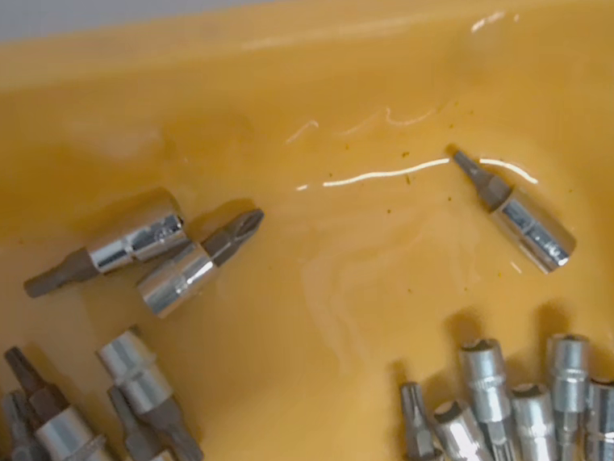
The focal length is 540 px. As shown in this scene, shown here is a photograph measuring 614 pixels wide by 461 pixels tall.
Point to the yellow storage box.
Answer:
[259,36]

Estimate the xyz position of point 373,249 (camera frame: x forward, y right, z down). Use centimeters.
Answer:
(14.4, 1.8, 0.5)

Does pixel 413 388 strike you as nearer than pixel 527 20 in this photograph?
No

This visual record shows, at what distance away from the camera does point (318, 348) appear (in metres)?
0.142

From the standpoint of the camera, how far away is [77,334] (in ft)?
0.432

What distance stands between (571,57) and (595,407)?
89mm

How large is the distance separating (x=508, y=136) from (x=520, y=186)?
13mm

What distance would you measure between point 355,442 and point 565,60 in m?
0.101

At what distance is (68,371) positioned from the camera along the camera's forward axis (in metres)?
0.131

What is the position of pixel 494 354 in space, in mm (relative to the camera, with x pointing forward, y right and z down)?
(145, 50, 31)

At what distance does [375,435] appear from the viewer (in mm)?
144

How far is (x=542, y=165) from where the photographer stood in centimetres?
15.1

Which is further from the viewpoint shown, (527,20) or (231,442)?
(231,442)

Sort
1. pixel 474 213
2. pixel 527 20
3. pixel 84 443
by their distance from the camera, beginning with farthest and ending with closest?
pixel 474 213 > pixel 84 443 > pixel 527 20

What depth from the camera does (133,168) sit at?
125mm

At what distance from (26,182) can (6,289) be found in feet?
0.089

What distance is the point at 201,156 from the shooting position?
0.130m

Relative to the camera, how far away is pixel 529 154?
151mm
